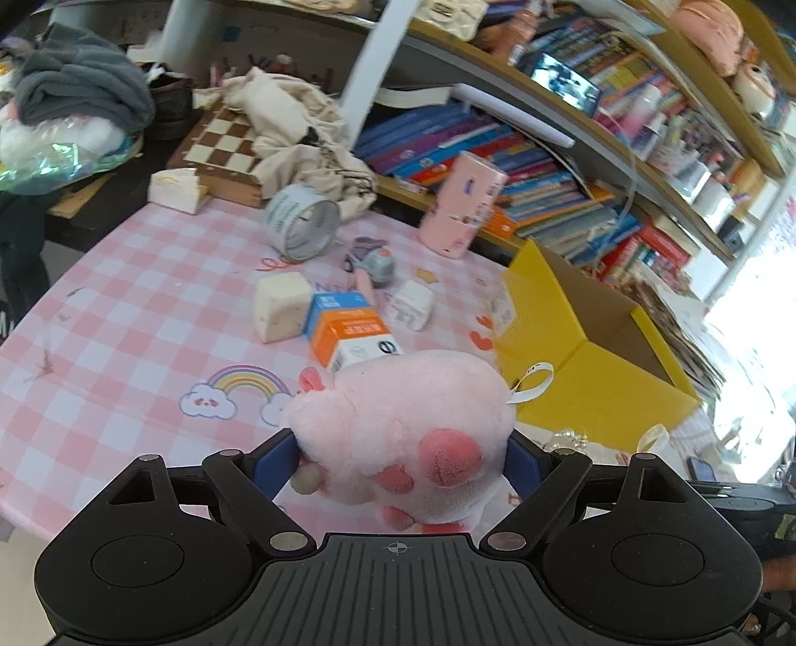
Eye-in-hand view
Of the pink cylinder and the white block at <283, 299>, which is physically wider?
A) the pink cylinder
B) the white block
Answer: A)
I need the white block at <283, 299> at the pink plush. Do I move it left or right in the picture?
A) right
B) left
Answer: A)
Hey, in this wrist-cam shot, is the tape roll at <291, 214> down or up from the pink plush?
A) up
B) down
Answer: A)
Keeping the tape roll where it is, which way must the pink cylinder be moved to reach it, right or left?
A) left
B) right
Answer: A)
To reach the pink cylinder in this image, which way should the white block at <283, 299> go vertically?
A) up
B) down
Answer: A)
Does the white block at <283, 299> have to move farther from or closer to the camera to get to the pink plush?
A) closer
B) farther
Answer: A)
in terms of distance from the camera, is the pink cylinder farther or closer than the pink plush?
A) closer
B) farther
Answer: B)
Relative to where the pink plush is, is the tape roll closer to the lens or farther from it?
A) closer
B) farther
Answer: B)
